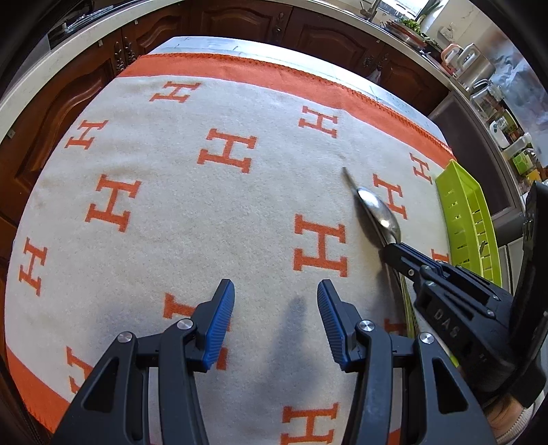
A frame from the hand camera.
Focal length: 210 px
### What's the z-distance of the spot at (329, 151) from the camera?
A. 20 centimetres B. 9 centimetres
A. 20 centimetres

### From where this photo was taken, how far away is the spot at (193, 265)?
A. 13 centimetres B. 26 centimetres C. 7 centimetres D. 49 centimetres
A. 13 centimetres

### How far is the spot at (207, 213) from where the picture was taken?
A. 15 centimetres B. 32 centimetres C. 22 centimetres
A. 15 centimetres

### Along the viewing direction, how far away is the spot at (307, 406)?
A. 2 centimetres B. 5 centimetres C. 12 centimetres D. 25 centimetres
C. 12 centimetres

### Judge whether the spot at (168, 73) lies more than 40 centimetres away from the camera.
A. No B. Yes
A. No

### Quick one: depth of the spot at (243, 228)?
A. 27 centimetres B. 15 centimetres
B. 15 centimetres

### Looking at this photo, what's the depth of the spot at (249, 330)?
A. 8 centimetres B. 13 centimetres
B. 13 centimetres

